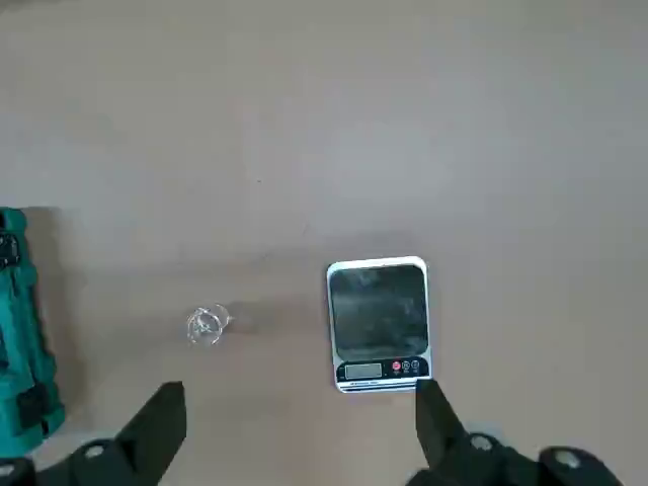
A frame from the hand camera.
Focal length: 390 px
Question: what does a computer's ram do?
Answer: it temporarily holds the data and programs the computer is using so they can be reached quickly.

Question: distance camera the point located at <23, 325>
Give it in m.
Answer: 0.558 m from the camera.

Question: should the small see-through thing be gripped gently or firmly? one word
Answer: gently

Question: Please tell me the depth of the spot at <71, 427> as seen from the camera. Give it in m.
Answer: About 0.624 m from the camera.

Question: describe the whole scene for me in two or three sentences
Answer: the camera looks down at a mostly empty, light greyish-beige surface. a digital scale with a dark top lies right of the middle, with a small transparent item to its left and part of a teal and black object at the left edge. two black gripper fingers reach in from the bottom corners.

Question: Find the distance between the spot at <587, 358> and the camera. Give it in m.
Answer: Around 0.608 m.

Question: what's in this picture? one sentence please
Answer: a small digital scale and a little clear glass-like object sit on a plain light surface, with a teal case at the left edge and two black gripper fingers at the bottom.

